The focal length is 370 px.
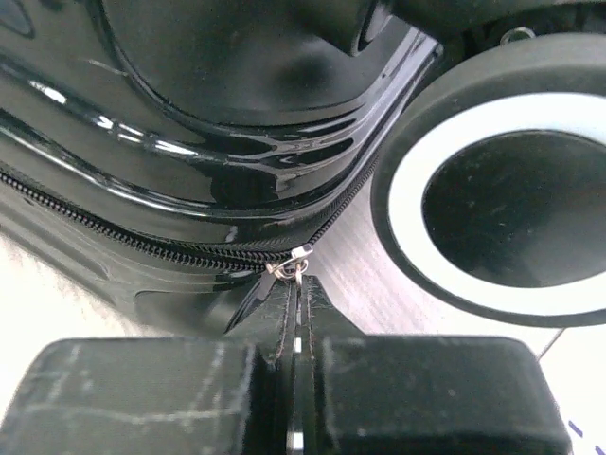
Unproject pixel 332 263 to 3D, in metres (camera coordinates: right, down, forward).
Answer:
(0.020, 0.026, 0.265)

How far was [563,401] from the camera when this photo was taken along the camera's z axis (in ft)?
0.853

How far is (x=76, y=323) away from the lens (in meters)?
0.192

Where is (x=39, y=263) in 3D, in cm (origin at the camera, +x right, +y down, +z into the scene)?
(-14.6, 2.0, 20.2)

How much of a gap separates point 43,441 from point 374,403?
27mm

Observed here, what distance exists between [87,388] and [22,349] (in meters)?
0.194

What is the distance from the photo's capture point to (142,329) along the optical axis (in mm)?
199

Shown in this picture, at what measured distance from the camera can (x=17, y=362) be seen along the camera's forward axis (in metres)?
0.175

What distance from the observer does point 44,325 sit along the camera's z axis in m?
0.187

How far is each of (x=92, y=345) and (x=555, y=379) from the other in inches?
12.84

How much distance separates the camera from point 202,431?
30 millimetres

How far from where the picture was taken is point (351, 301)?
25.3 centimetres

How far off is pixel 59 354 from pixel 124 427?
1.1 centimetres

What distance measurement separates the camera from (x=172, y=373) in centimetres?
3.3

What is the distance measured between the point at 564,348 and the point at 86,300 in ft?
1.116

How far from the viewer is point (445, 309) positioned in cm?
27.5

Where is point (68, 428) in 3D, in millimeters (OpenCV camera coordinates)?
(-19, 16, 30)
